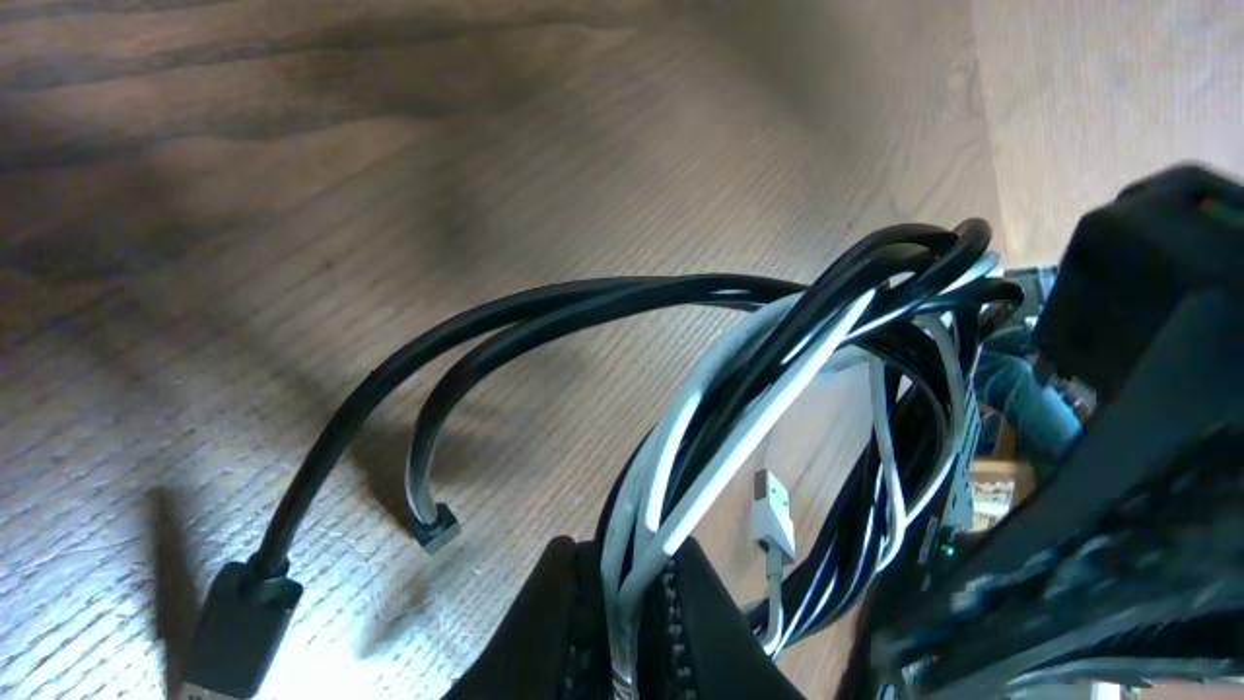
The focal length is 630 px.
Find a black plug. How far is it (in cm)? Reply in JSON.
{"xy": [247, 609], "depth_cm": 12.0}
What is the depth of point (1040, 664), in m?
0.095
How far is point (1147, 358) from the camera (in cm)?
9.8
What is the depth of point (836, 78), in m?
0.405
